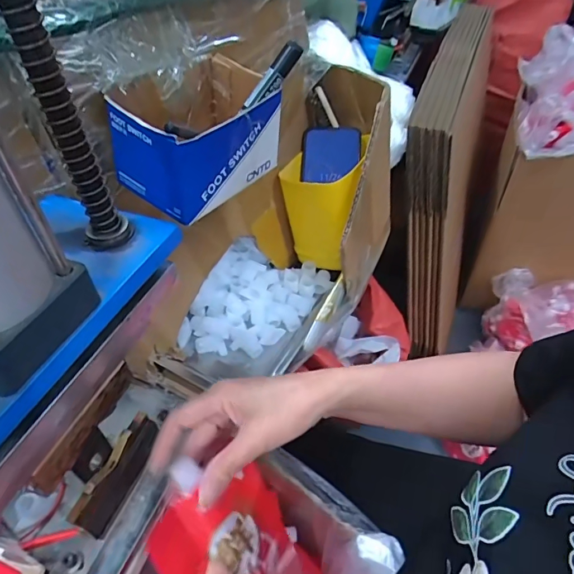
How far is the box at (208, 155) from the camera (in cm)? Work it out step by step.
Endpoints: (112, 151), (278, 151)
Real size: about 13.6 cm
Size in pixels = 278 - 112 = 166 px
Focal length: about 430 px
Depth = focal length * real size / size in pixels = 430 * 13.6 / 166 = 35.2 cm
